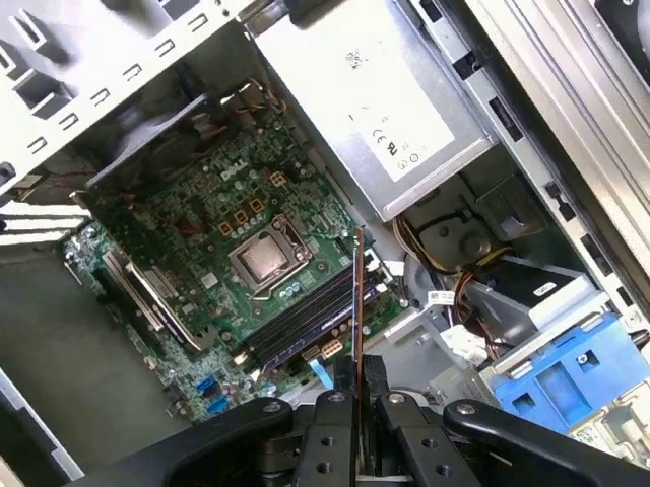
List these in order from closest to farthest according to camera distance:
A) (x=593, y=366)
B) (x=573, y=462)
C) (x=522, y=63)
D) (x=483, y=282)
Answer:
(x=573, y=462) < (x=593, y=366) < (x=483, y=282) < (x=522, y=63)

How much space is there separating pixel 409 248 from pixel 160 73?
0.251 meters

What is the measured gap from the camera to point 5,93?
0.344 m

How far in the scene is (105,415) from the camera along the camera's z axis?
1.027ft

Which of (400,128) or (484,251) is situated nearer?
(400,128)

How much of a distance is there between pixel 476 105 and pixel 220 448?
0.692 ft

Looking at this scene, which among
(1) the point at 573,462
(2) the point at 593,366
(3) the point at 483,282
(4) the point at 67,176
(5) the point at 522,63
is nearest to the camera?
(1) the point at 573,462

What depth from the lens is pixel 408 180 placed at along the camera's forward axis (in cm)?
23.1

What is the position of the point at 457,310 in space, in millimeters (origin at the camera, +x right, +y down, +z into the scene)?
(118, 56, 358)

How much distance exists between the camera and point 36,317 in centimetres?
31.5

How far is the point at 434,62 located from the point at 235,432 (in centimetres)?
21.5

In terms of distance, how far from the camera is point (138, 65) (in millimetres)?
213

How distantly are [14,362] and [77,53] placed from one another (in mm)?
282

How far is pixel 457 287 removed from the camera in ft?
1.139

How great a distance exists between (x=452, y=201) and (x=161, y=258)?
27.2 cm

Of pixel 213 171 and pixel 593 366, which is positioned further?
pixel 213 171

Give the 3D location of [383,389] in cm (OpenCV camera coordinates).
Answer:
(1.9, 4.7, 13.3)

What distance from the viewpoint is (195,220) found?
38.0 centimetres

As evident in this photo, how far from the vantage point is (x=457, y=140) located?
229 millimetres

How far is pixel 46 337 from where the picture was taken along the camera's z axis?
1.018 feet

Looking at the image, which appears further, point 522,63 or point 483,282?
point 522,63

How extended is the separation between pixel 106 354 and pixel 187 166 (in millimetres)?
185

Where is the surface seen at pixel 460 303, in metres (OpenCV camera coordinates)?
(0.122, 0.051, 0.362)
